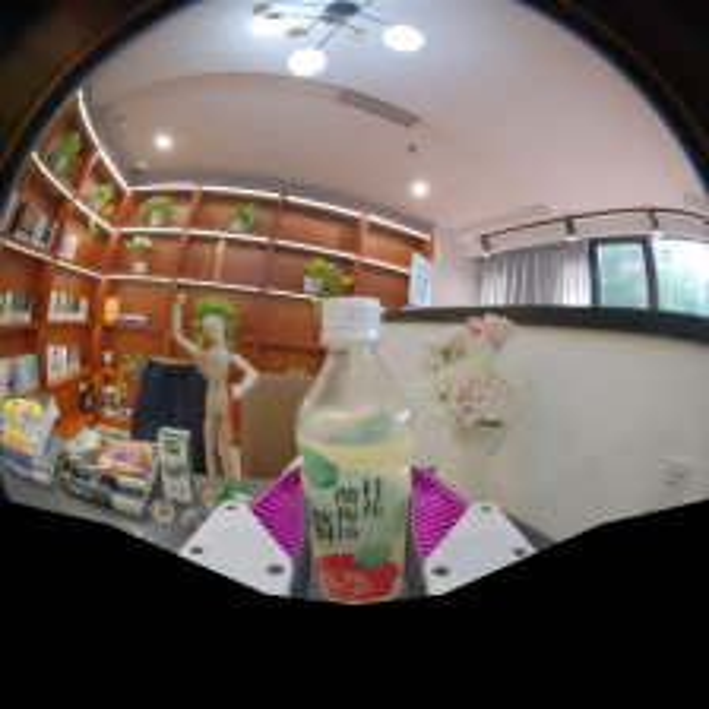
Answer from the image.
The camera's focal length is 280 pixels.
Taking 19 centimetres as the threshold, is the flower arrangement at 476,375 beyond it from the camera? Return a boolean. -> true
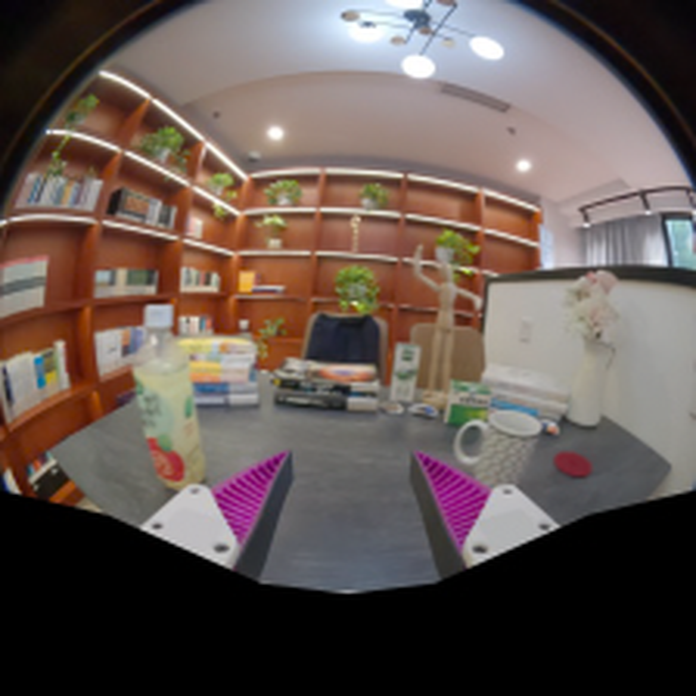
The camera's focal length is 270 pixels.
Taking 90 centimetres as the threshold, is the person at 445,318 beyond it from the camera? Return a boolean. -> false
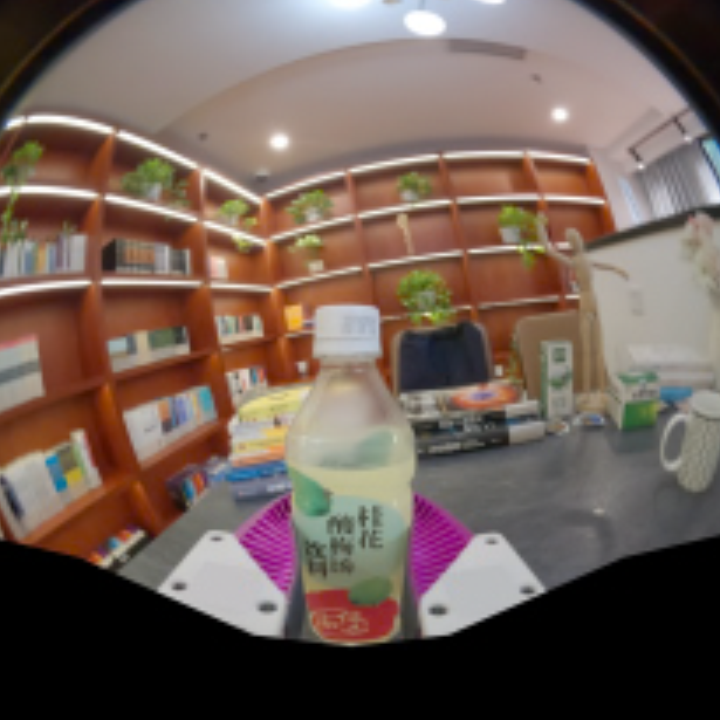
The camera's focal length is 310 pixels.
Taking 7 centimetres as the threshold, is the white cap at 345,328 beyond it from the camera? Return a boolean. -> true
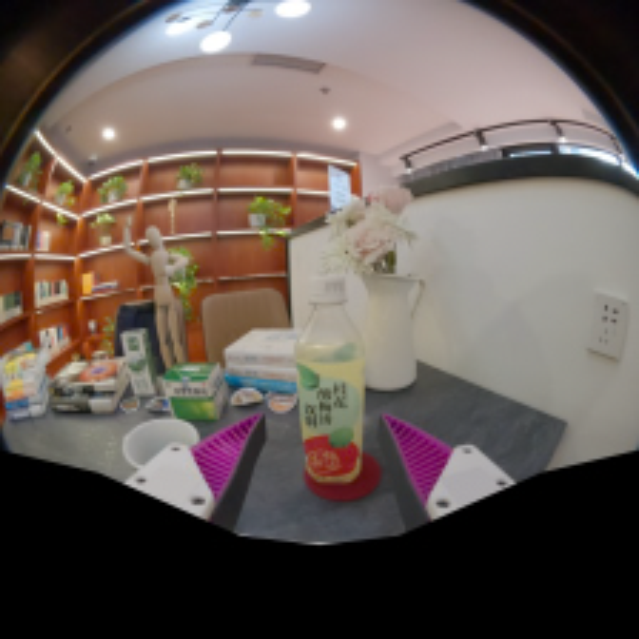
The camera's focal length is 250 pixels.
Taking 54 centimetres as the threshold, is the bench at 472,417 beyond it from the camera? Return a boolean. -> false
